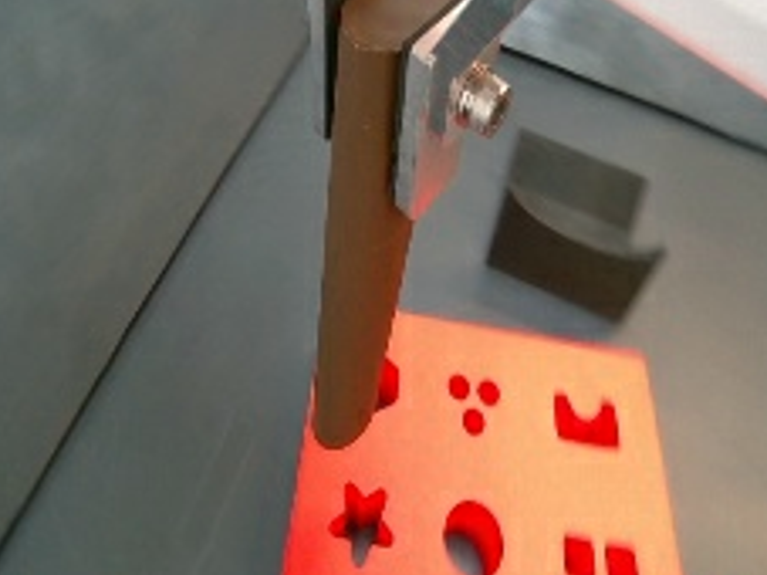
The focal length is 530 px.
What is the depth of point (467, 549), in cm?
34.8
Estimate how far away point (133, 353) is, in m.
0.42
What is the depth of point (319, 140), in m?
0.53
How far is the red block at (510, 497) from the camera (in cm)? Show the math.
Physical size ≈ 23.0 cm
Endpoints: (295, 497), (667, 497)
Size in the image = 667 − 295 = 372 px
Depth = focal length × physical size / size in the image = 530 × 23.0 / 372 = 32.8 cm
